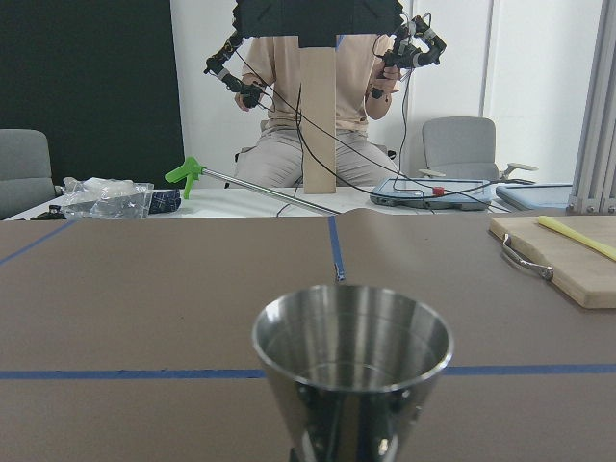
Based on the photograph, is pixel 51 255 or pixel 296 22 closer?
pixel 51 255

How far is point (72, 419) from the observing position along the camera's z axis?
0.276 m

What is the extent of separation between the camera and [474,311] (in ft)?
1.296

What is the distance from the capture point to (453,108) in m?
2.510

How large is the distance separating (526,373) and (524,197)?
0.869m

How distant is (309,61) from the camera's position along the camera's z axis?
3.904 ft

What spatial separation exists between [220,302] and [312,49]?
0.943 m

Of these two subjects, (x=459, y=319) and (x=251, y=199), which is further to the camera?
(x=251, y=199)

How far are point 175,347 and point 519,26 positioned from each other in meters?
2.668

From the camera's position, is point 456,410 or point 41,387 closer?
point 456,410

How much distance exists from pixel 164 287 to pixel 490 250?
37.6 centimetres

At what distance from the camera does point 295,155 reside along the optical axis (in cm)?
160.0

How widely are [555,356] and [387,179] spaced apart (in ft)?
3.266

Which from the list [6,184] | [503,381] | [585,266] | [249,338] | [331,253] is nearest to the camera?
[503,381]

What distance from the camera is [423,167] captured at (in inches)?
102.31

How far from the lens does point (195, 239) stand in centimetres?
60.1

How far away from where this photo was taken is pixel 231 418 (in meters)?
0.274

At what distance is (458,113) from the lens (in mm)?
2518

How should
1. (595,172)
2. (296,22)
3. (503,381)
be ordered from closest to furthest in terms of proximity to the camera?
(503,381), (595,172), (296,22)

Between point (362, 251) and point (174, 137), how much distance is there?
208.5 centimetres

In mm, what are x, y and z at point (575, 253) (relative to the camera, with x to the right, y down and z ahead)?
(283, 21, 475)

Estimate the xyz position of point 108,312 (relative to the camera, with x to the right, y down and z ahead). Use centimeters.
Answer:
(-18.3, 7.2, 40.9)

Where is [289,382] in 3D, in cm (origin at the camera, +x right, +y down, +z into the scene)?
(-0.8, 6.0, 18.1)
